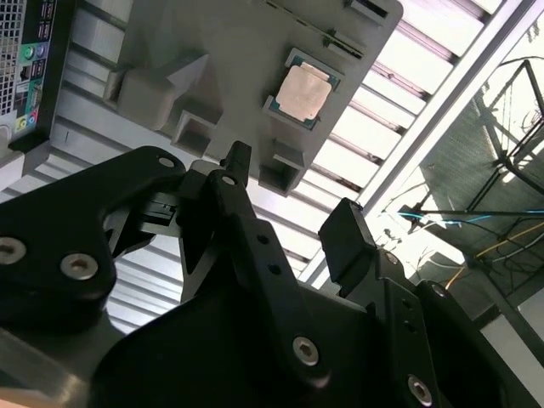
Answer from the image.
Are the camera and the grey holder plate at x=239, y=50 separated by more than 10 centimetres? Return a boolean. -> true
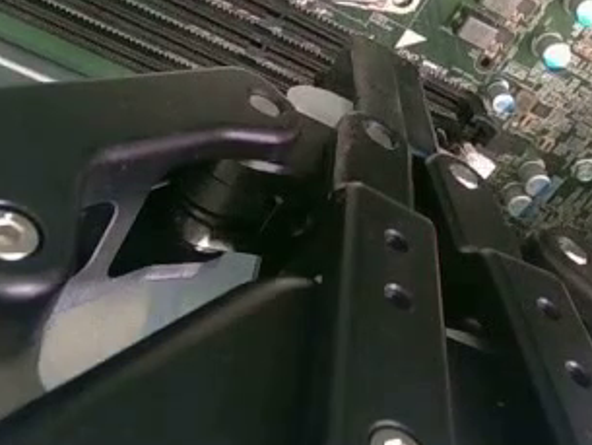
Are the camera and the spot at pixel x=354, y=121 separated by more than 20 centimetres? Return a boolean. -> false
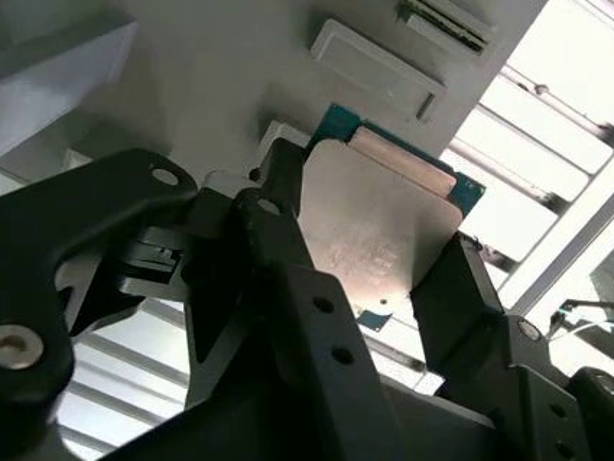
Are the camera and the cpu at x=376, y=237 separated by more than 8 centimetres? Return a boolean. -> true
